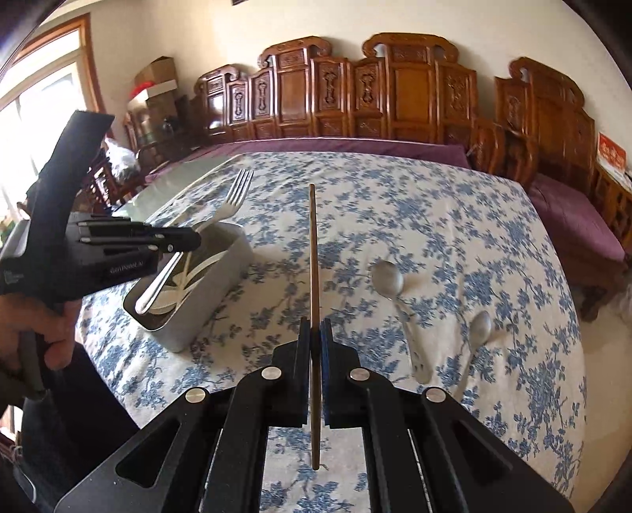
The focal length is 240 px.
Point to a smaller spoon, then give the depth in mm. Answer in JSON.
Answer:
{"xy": [480, 326], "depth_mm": 229}

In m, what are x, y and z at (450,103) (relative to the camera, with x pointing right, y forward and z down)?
(0.683, 0.881, -0.820)

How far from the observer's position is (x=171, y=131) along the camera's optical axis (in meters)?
1.482

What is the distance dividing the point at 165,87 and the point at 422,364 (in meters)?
2.388

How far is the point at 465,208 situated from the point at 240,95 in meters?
1.676

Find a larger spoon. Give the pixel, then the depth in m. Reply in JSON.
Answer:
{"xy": [389, 280], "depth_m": 0.305}

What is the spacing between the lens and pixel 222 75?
1.304 meters

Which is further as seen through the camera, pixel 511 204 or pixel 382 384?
pixel 511 204

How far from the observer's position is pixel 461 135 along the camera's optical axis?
94.1cm

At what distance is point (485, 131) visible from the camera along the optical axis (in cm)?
64.4

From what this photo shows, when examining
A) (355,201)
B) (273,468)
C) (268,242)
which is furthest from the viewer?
(355,201)

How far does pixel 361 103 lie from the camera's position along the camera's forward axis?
3.585 feet

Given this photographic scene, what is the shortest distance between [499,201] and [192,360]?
65.6 centimetres

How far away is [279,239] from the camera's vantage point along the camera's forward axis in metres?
0.410

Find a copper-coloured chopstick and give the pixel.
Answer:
[313,253]

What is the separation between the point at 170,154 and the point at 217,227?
5.834 feet

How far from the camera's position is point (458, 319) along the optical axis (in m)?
0.253

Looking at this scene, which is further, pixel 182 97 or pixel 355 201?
pixel 182 97

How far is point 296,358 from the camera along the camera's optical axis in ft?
0.295

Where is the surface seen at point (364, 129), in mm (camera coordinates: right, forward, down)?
(274, 1169, -755)
